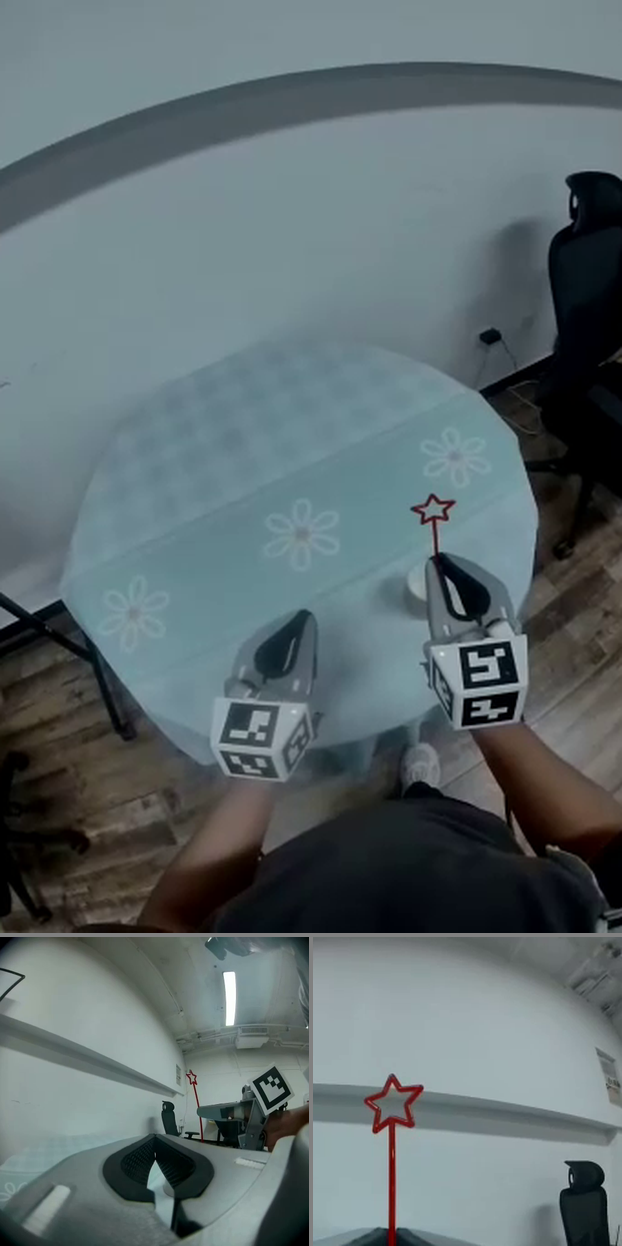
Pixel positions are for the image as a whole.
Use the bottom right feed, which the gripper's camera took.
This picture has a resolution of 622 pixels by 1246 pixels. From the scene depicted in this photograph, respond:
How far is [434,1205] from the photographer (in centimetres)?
87.4

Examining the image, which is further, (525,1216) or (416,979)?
(416,979)

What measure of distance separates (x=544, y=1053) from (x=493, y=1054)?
0.47m

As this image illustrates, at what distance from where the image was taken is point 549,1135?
1422 millimetres

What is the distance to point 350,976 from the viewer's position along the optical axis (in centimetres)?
101.3

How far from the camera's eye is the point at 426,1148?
96.6cm

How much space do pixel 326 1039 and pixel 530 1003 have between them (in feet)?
5.16

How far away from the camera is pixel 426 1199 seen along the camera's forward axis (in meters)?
0.87

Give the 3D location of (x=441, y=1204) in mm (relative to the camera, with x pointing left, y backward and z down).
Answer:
(105, -895, 598)

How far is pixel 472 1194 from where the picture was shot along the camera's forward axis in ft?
3.27

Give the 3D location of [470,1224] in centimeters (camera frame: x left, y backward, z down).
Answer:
(-7.2, -93.3, 73.5)

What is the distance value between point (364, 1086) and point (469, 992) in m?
1.02

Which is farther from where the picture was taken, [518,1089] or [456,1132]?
[518,1089]

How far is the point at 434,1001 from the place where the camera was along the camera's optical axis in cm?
118.3

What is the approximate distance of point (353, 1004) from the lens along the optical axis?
36.76 inches

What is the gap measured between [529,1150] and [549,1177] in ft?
0.87

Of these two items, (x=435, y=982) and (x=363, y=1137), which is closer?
(x=363, y=1137)
